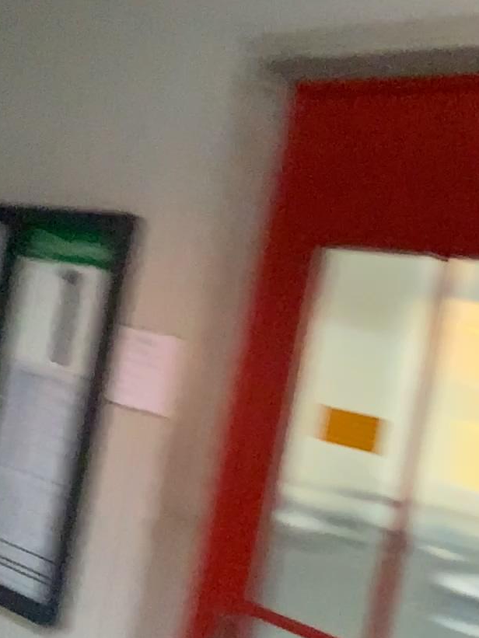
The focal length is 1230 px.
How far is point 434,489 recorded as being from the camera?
2.60 m

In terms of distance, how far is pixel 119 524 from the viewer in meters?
3.16

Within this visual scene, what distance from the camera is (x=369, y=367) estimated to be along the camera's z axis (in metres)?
3.16

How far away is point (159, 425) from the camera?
10.2 feet

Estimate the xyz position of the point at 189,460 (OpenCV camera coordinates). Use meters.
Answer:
(-0.12, 0.35, 3.01)

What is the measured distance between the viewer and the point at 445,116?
108 inches

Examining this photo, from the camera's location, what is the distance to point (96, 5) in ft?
11.9

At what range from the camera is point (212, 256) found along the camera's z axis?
309cm

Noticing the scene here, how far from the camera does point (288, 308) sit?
2968mm

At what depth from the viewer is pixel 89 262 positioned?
11.2 ft
